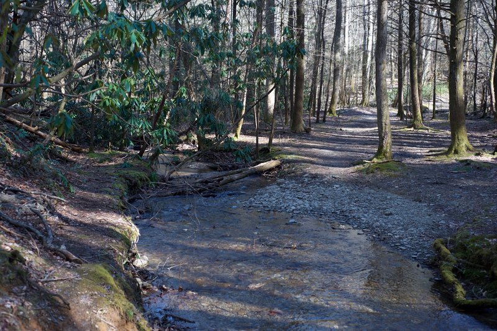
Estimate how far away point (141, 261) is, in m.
6.465
